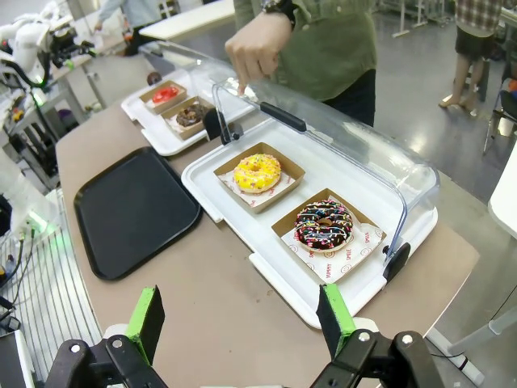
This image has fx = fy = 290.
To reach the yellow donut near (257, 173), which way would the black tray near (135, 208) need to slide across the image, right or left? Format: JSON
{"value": "right"}
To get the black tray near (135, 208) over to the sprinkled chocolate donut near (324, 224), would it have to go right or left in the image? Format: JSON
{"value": "right"}
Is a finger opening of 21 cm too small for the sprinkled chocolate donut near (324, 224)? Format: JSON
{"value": false}
